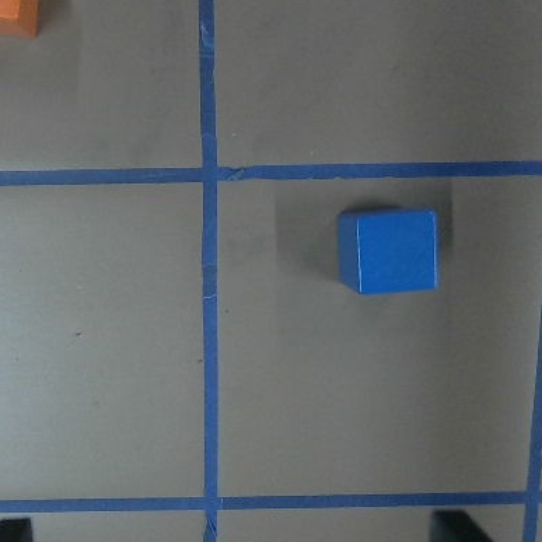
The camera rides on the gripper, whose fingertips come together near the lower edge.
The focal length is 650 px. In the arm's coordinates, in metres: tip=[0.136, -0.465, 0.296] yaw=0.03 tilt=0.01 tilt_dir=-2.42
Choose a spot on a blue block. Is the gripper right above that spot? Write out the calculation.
Blue block: at (387, 245)
Going straight down, the gripper lands at: (201, 333)
Gap right in the picture ~ 0.115 m
Gap up in the picture ~ 0.062 m
Picture right, in the arm's axes = (cos(yaw), sin(yaw)) = (cos(0.03), sin(0.03)) = (1.000, 0.030)
Picture up, in the arm's axes = (-sin(yaw), cos(yaw)) = (-0.030, 1.000)
Move = gap right * picture right + gap up * picture up = 0.115 * (1.000, 0.030) + 0.062 * (-0.030, 1.000) = (0.113, 0.065) m
Target = tip + move = (0.136, -0.465) + (0.113, 0.065) = (0.249, -0.400) m
Length of the move = sqrt(0.113**2 + 0.065**2) = 0.130 m
Lined up (within 0.02 m)? 0.130 >= 0.02, so no
